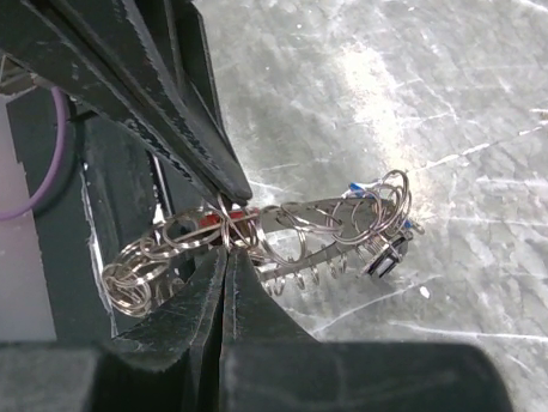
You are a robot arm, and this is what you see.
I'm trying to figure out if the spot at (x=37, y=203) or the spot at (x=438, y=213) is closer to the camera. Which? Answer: spot at (x=438, y=213)
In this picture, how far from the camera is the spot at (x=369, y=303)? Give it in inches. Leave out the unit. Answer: 13.5
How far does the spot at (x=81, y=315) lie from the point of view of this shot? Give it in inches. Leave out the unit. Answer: 14.9
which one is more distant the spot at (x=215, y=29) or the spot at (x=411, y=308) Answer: spot at (x=215, y=29)
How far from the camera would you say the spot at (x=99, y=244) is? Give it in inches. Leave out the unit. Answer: 15.2
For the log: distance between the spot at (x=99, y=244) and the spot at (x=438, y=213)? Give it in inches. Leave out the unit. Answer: 10.6
